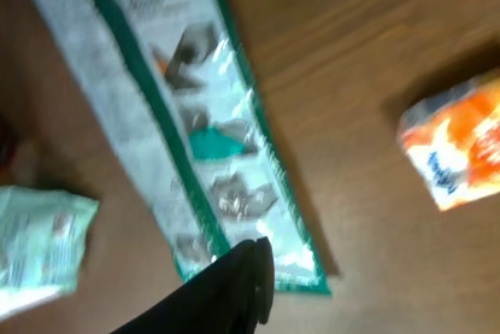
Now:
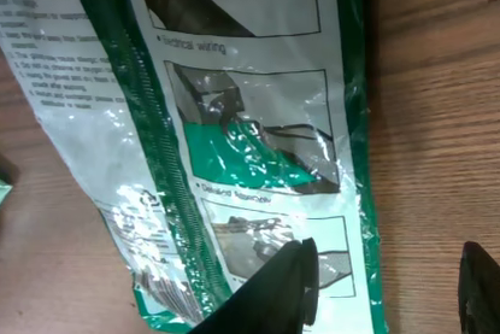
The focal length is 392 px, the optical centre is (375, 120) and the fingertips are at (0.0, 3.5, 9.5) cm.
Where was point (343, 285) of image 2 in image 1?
[275, 207]
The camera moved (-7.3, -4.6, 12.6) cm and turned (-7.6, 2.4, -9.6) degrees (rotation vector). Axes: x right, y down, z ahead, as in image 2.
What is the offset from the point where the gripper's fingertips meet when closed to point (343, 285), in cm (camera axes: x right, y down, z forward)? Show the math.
In image 1: (275, 207)
Lens distortion: small
Without the rotation = (275, 207) rotated by (7.6, -2.4, 9.6) degrees = (250, 136)
Disparity in y = 136 - 285 = -149 px
Pixels from centre = 136 - 120 = 16 px
Depth = (focal length × move down - pixels from centre × move ahead) / disparity = (392 × (-4.6) - 16 × 12.6) / (-149) = (-1803.2 - 201.6) / (-149) = -2004.8 / (-149) = 13.5 cm
Right of the camera = (x - centre x) × depth / focal length = (343 - 375) × 13.5 / 392 = -1.1 cm
Down from the camera = (y - centre y) × depth / focal length = (285 - 120) × 13.5 / 392 = 5.7 cm
From the fingertips = (right, down, depth) - fingertips = (-1.1, 5.7, 13.5) - (0.0, 3.5, 9.5) = (-1.1, 2.2, 4.0) cm
Between the fingers? no
